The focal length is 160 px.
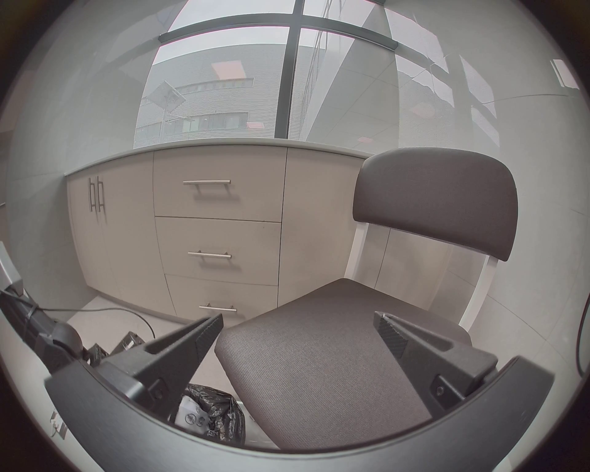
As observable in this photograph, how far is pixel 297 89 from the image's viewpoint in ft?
2.357

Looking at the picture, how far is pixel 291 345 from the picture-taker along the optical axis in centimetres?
19.6

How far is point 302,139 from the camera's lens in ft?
2.673

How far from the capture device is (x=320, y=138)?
0.816m

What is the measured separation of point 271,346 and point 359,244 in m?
0.338

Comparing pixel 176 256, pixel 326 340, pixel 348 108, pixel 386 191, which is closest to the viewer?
pixel 326 340

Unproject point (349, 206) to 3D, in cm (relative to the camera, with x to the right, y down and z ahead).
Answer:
(17.1, -9.3, 47.6)

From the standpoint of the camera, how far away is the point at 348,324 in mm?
243

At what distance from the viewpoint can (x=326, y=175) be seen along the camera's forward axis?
0.444 m

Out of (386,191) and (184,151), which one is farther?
(184,151)

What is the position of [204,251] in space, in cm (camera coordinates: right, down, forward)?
(-30.2, 5.1, 48.5)

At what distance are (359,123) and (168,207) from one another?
1.061m

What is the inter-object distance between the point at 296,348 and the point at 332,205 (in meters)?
0.389

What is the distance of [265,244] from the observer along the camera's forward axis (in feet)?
1.616

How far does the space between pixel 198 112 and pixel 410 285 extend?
1.487m

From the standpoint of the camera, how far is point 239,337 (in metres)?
0.201

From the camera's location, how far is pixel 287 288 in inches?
21.44

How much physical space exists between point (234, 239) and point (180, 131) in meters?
0.920

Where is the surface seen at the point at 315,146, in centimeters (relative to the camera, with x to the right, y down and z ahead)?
(5.5, -24.9, 40.4)

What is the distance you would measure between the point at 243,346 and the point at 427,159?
1.606 feet

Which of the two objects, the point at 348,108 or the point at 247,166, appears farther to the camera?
the point at 348,108

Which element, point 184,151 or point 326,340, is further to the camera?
point 184,151

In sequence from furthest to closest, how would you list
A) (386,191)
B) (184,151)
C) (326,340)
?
(184,151) > (386,191) > (326,340)
